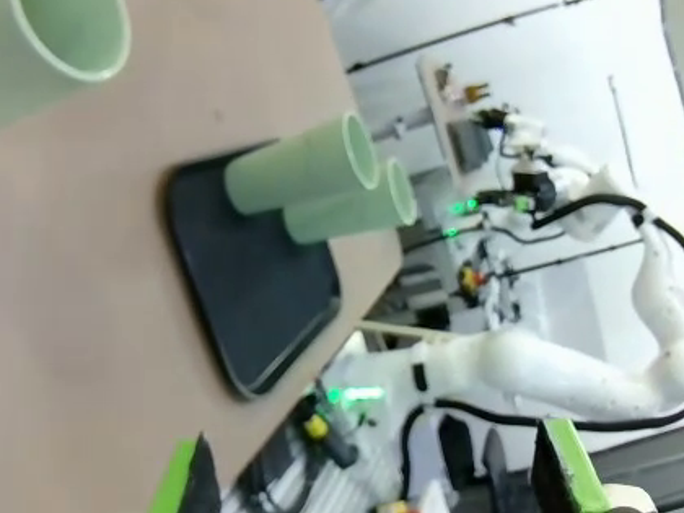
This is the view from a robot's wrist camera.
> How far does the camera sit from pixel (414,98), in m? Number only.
2.85
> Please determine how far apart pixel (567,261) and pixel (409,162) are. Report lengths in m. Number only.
0.95
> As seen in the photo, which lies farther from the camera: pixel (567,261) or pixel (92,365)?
pixel (567,261)
